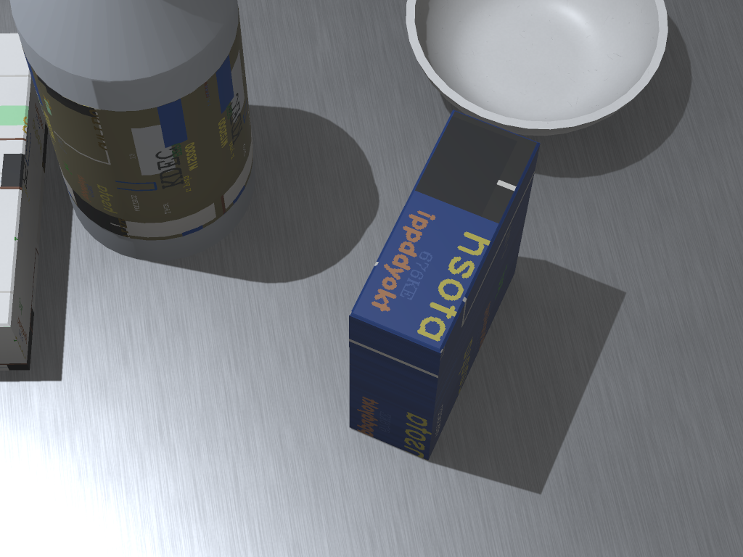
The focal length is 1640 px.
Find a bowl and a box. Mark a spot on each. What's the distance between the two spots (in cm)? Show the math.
Bowl: at (538, 57), depth ≈ 58.3 cm
Box: at (438, 283), depth ≈ 45.1 cm
Difference across the image ≈ 9.0 cm
Depth difference = 58.3 − 45.1 = 13.2 cm
Total distance = √(difference across the image² + depth difference²) = √(9.0² + 13.2²) = 16.0 cm
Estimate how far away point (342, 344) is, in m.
0.54
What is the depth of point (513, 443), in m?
0.52
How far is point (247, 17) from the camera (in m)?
0.59
